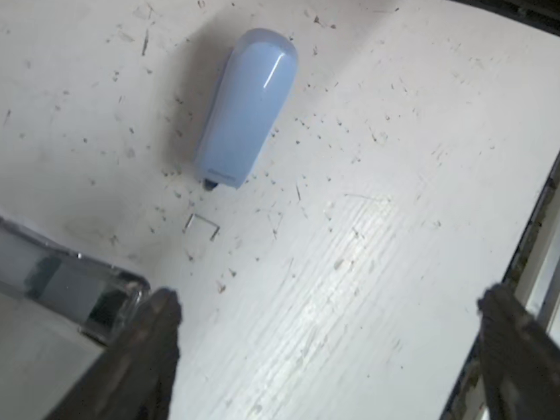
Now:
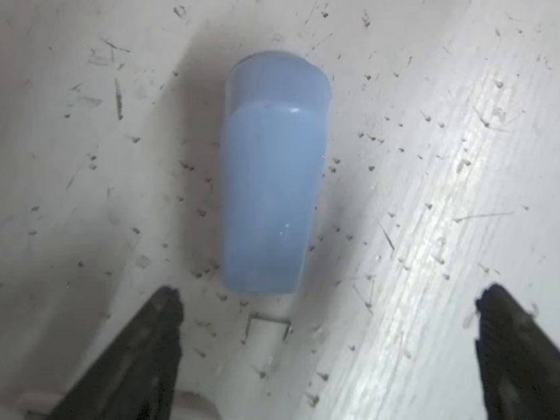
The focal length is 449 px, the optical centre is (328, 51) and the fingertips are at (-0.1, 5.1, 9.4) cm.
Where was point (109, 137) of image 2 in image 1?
[132, 64]
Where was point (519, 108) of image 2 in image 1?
[396, 136]
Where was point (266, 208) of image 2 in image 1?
[239, 127]
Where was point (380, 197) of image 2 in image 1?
[299, 163]
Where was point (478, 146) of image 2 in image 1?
[367, 151]
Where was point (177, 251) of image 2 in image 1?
[155, 154]
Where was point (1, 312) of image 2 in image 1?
[17, 155]
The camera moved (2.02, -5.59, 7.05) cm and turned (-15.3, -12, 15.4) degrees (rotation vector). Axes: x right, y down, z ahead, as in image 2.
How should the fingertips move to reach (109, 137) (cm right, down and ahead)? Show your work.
In image 1: (132, 64)
Lens distortion: small
With the camera's turn undone = (132, 64) rotated by (15.3, 12, -15.4) degrees = (228, -16)
Disparity in y = -16 - 137 = -153 px
Pixels from centre = -16 - 51 = -67 px
Depth = (focal length × move down - pixels from centre × move ahead) / disparity = (449 × (-5.59) - (-67) × 7.05) / (-153) = (-2509.91 - (-472.35)) / (-153) = -2037.56 / (-153) = 13.3 cm
Right of the camera = (x - centre x) × depth / focal length = (109 - 328) × 13.3 / 449 = -6.5 cm
Down from the camera = (y - centre y) × depth / focal length = (137 - 51) × 13.3 / 449 = 2.5 cm
From the fingertips = (right, down, depth) - fingertips = (-6.5, 2.5, 13.3) - (-0.1, 5.1, 9.4) = (-6.4, -2.6, 3.9) cm
Between the fingers? no
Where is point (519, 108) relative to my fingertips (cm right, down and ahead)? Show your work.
In image 1: (396, 136)
Lens distortion: small
With the camera's turn undone = (396, 136) rotated by (15.3, 12, -15.4) degrees = (500, -18)
Disparity in y = -18 - 108 = -126 px
Pixels from centre = -18 - 51 = -69 px
Depth = (focal length × move down - pixels from centre × move ahead) / disparity = (449 × (-5.59) - (-69) × 7.05) / (-126) = (-2509.91 - (-486.45)) / (-126) = -2023.46 / (-126) = 16.1 cm
Right of the camera = (x - centre x) × depth / focal length = (519 - 328) × 16.1 / 449 = 6.8 cm
Down from the camera = (y - centre y) × depth / focal length = (108 - 51) × 16.1 / 449 = 2.0 cm
From the fingertips = (right, down, depth) - fingertips = (6.8, 2.0, 16.1) - (-0.1, 5.1, 9.4) = (6.9, -3.1, 6.7) cm
Between the fingers? no
